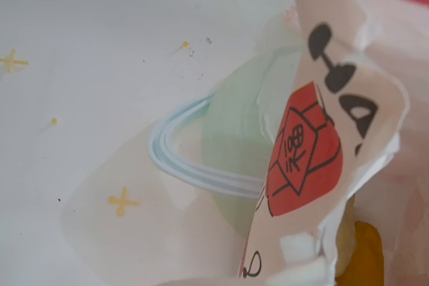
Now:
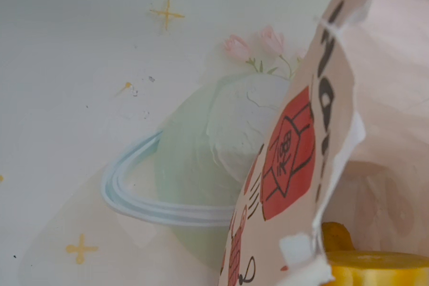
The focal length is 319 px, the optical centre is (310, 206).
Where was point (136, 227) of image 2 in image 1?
[178, 188]
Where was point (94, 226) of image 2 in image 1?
[137, 180]
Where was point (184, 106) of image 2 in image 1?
[238, 73]
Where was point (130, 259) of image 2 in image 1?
[168, 219]
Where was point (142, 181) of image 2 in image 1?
[189, 142]
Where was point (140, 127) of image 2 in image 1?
[192, 88]
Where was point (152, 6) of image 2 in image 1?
out of view
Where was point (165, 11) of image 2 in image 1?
out of view
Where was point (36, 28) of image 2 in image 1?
out of view
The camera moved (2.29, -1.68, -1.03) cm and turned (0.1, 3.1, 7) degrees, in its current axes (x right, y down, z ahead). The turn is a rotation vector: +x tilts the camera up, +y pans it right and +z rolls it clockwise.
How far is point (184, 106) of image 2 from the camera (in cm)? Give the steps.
Match in image 1: (238, 73)
Lens distortion: small, but non-square pixels can throw off triangulation
Depth by eye ~ 30.3 cm
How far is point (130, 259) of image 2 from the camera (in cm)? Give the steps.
Match in image 1: (168, 219)
Lens distortion: small
With the camera's turn undone = (168, 219) rotated by (-0.1, -3.1, -7) degrees = (150, 239)
Parallax in x = 150 - 130 = 20 px
Pixels from centre = 150 - 310 = -160 px
Depth = (focal length * move right - pixels from centre * move ahead) / parallax = (319 * 2.29 - (-160) * (-1.03)) / 20 = (730.51 - 164.8) / 20 = 565.71 / 20 = 28.3 cm
